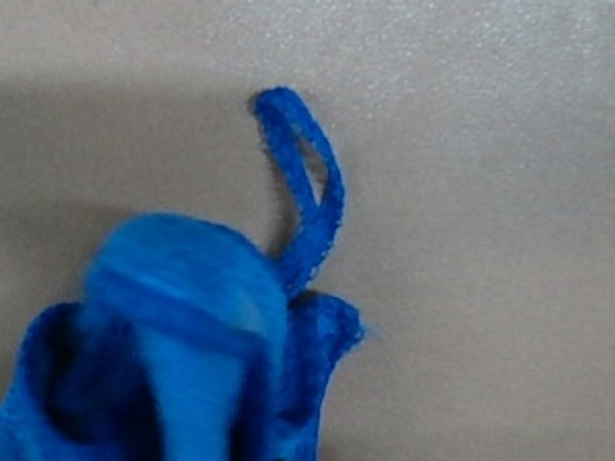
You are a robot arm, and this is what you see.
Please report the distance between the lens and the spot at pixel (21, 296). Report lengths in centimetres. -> Somewhere near 15.3 cm.
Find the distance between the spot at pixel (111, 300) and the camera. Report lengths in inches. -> 4.8 in from the camera.
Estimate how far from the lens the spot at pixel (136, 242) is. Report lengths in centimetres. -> Somewhere near 12.8 cm.
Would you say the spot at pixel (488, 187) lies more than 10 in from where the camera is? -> No.
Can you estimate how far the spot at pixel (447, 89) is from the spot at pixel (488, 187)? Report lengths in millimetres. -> Around 21 mm.
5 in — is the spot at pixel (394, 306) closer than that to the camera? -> No.
